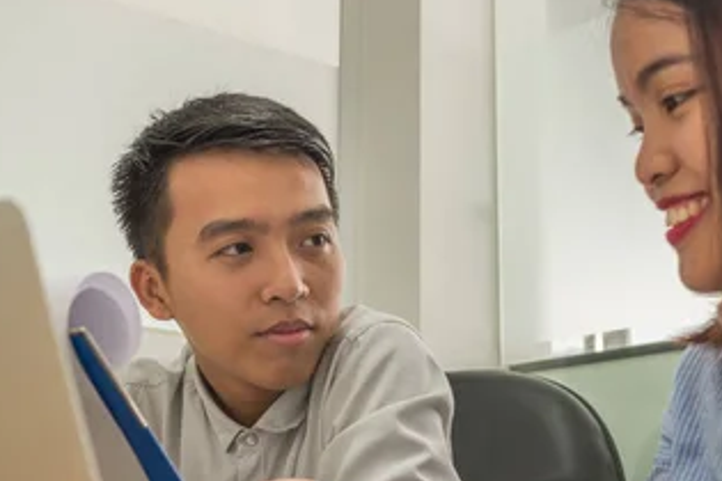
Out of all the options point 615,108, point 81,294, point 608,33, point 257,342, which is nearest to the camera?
point 81,294

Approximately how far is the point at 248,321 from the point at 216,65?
0.99 m

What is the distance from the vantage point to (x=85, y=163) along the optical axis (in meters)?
1.94

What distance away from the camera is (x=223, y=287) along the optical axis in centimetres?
126

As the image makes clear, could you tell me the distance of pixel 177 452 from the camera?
1346 mm

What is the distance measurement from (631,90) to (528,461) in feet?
1.88

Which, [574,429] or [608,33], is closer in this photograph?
[608,33]

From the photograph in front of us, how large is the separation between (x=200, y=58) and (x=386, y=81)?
332 millimetres

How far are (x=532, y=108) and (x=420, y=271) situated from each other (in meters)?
0.38

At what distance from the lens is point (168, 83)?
209cm

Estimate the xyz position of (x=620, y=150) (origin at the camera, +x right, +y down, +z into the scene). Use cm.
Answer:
(41, -14, 200)

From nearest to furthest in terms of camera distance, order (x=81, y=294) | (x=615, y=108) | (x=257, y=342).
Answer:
(x=81, y=294)
(x=257, y=342)
(x=615, y=108)

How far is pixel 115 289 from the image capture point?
636 millimetres

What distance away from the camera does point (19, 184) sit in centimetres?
186

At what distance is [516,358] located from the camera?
2013 mm

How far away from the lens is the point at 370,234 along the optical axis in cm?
205

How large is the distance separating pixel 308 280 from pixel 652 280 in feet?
2.45

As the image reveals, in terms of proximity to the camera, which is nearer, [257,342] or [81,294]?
[81,294]

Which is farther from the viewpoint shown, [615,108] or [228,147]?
[615,108]

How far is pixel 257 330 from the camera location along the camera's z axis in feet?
4.11

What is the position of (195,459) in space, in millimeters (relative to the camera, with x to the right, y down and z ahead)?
(-179, 239, 1318)

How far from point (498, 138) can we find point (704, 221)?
1258 mm

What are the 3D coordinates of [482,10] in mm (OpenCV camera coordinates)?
(204, -391, 2135)
